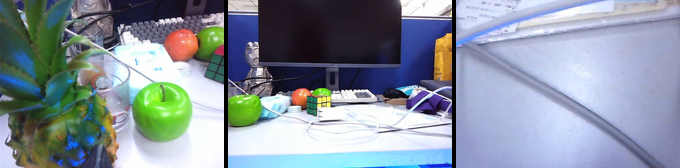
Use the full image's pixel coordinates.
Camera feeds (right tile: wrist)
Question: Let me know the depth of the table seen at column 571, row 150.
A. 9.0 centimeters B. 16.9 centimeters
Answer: B. 16.9 centimeters

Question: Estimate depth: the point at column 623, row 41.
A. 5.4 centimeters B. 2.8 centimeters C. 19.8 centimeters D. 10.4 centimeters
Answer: C. 19.8 centimeters

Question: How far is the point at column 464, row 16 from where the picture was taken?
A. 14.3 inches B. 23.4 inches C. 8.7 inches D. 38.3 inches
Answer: C. 8.7 inches

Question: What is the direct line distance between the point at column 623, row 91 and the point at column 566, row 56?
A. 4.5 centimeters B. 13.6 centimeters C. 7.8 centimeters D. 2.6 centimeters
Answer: A. 4.5 centimeters

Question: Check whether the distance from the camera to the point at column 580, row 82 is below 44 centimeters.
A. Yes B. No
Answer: A. Yes

